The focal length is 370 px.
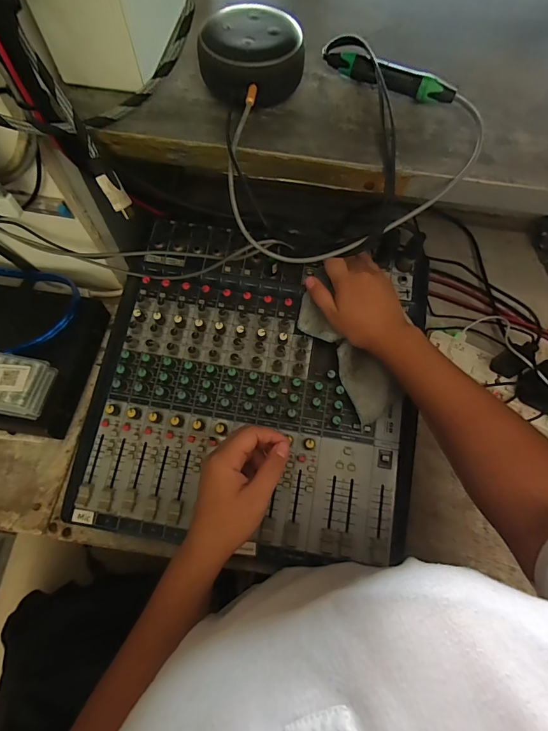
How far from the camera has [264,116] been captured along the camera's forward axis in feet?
1.109

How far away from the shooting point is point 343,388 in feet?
1.344

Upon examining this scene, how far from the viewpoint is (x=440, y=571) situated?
0.197 metres

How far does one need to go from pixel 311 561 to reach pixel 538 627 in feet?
0.807

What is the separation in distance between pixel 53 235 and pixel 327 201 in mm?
408

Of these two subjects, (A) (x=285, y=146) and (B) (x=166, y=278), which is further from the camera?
(B) (x=166, y=278)

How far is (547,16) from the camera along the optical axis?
0.432 m

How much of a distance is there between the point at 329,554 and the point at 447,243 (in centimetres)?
51.6

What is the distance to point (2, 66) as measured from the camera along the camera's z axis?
0.861ft

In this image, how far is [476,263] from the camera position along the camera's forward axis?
0.577 metres

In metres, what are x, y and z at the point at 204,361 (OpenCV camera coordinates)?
(-0.082, -0.006, 0.436)

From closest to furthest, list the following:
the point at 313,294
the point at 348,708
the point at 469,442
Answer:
the point at 348,708, the point at 469,442, the point at 313,294

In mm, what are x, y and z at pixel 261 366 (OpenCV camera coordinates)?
(-14, 1, 434)

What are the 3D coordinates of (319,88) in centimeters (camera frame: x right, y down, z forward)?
(4.4, -26.9, 35.4)

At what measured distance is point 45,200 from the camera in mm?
385

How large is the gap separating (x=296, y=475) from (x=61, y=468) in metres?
0.287

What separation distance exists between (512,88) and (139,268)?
0.450 m

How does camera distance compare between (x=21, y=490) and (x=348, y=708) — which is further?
(x=21, y=490)

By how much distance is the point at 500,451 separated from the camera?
0.300 meters

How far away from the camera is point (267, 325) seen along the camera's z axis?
1.453 feet

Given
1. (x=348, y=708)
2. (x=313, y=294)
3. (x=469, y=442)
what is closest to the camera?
(x=348, y=708)

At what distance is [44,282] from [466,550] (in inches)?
25.75
